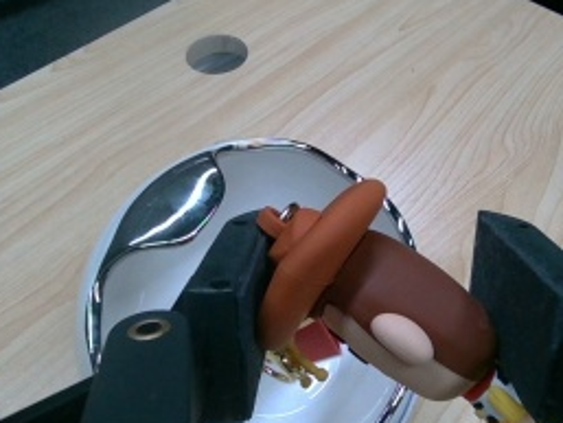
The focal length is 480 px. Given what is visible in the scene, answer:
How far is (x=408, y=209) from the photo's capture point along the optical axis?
29.7 centimetres

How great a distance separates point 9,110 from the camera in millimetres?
361

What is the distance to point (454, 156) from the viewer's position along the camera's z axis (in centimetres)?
32.0

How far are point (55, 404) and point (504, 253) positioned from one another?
0.077 meters

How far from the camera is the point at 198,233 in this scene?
0.526 feet

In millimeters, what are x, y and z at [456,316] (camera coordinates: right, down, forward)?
(32, 19, 84)

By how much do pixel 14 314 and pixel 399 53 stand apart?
32.4cm

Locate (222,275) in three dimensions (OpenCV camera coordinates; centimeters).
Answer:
(-0.9, 1.0, 7.8)

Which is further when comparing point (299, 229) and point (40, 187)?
point (40, 187)

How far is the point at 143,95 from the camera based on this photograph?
365 mm

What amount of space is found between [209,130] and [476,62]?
0.220 meters

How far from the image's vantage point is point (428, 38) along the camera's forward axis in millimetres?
392

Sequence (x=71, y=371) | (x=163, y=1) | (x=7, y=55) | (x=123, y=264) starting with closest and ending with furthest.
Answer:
(x=123, y=264) → (x=71, y=371) → (x=7, y=55) → (x=163, y=1)

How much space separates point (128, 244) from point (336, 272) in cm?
9.1

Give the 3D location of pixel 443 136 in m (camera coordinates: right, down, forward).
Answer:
(0.116, -0.053, 0.330)

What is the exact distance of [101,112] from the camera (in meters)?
0.356

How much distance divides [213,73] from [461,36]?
0.687 ft

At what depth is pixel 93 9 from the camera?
1509mm

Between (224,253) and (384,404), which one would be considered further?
(384,404)

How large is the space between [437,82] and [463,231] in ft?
0.446

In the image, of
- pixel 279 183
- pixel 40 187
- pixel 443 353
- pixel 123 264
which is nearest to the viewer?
pixel 443 353

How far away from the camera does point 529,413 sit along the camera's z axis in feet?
0.245

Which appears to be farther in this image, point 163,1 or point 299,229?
point 163,1
